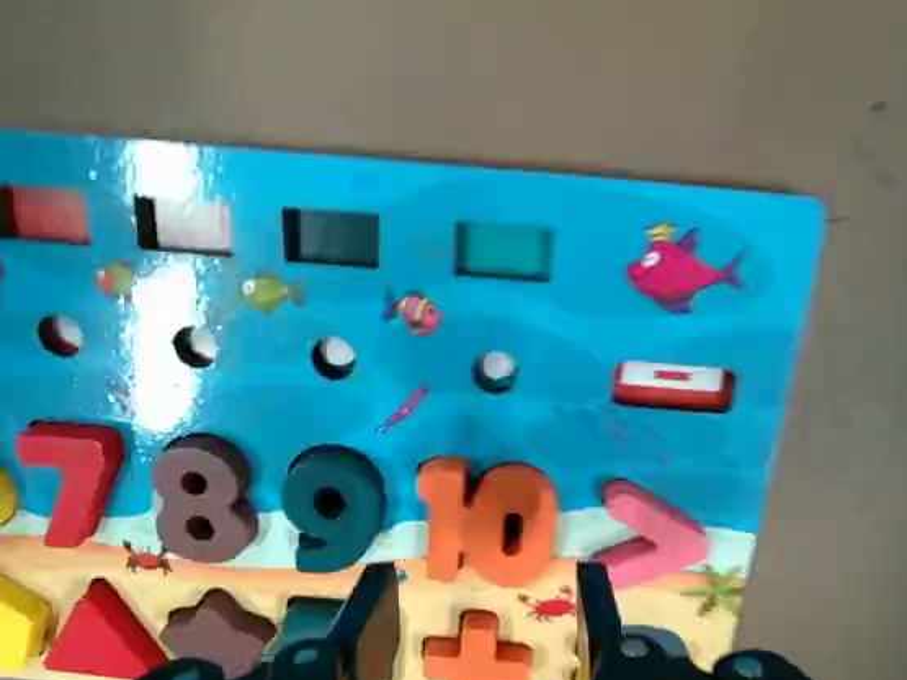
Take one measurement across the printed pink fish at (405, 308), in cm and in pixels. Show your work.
Actual size ≈ 1.6 cm
Edge pixels: (387, 300), (439, 323)
Size in the image = √((439 - 387)² + (323 - 300)²) = 57 px
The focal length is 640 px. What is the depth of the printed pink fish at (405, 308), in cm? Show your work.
Distance from the camera = focal length · actual size / size in the image = 640 · 1.6 / 57 = 18.0 cm
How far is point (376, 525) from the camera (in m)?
0.197
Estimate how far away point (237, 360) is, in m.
0.189
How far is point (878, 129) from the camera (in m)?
0.165
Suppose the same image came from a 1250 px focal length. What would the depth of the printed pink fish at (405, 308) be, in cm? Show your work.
Distance from the camera = focal length · actual size / size in the image = 1250 · 1.6 / 57 = 35.1 cm
